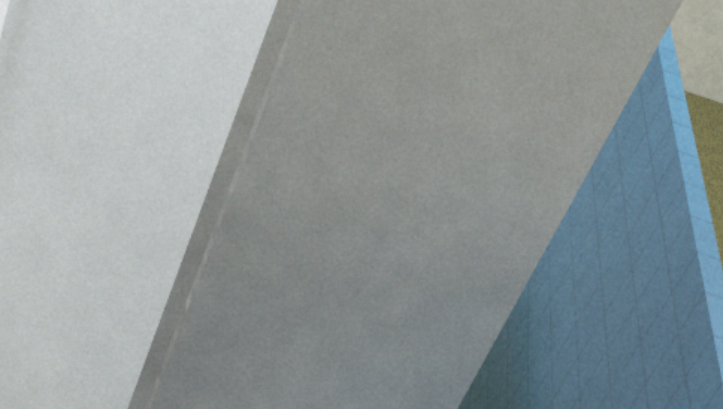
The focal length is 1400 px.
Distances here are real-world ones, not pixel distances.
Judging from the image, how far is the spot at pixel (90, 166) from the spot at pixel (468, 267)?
277 mm
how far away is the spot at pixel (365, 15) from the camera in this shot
800 mm
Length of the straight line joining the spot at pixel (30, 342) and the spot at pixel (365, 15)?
439 mm
